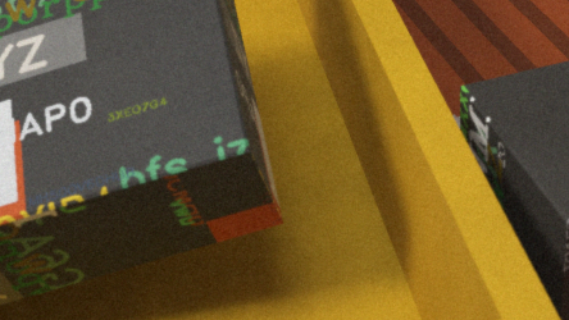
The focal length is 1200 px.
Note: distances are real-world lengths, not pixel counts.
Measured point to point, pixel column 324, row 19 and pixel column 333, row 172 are 0.069 m apart.
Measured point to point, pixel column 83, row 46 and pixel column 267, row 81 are 0.158 m apart.
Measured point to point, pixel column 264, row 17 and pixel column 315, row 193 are 0.139 m apart.
